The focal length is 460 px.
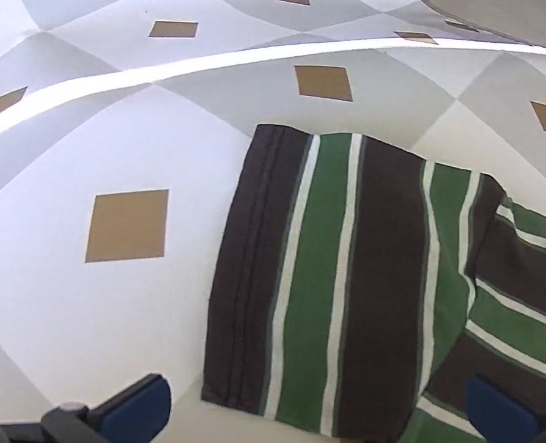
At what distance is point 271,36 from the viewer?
0.425 m

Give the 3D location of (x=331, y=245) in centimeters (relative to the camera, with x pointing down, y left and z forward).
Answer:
(1.3, -3.2, 25.0)

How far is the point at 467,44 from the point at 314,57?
22.2 centimetres

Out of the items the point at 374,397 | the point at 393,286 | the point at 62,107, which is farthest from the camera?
the point at 62,107

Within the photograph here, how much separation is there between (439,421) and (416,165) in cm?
14.9

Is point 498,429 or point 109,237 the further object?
point 109,237

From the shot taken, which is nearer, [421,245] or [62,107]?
[421,245]

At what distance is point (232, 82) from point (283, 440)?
0.243m

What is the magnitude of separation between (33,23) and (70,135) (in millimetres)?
209

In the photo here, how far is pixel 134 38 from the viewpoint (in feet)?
1.269

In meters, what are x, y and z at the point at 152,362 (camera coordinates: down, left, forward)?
(0.066, 0.059, 0.206)

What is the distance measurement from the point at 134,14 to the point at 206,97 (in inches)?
7.62

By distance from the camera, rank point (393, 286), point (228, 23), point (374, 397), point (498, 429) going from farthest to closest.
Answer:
point (228, 23)
point (393, 286)
point (374, 397)
point (498, 429)

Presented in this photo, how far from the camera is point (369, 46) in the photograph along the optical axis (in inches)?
16.08

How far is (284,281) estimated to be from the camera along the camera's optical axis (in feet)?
0.777

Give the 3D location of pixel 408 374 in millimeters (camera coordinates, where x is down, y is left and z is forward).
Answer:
(76, -67, 211)

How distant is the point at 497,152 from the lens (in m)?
0.353

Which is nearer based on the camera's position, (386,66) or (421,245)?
(421,245)

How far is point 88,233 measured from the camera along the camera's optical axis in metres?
0.236

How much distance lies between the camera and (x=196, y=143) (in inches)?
11.03

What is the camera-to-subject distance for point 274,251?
0.800ft

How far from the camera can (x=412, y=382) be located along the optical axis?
208 millimetres

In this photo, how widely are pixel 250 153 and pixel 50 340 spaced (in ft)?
0.503
